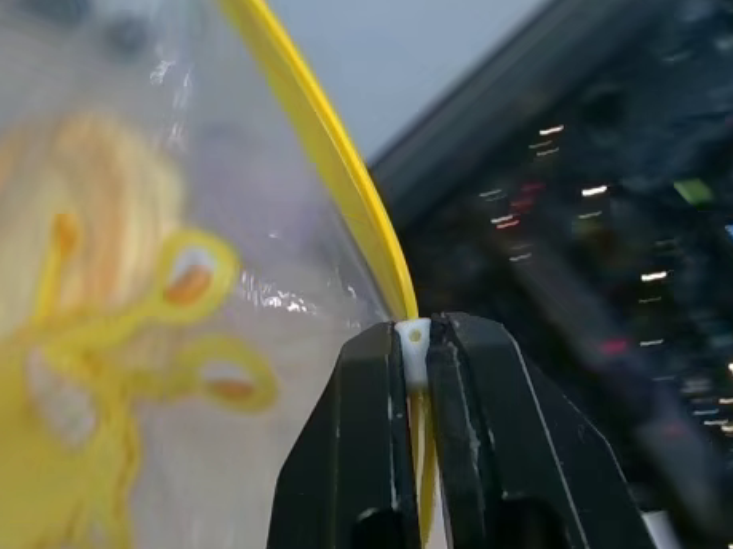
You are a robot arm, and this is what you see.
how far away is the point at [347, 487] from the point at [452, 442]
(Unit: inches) 0.5 in
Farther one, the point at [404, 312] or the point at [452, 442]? the point at [404, 312]
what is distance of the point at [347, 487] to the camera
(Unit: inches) 2.5 in
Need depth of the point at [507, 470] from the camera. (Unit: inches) 2.5 in
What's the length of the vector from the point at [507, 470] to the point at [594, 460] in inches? 0.4 in
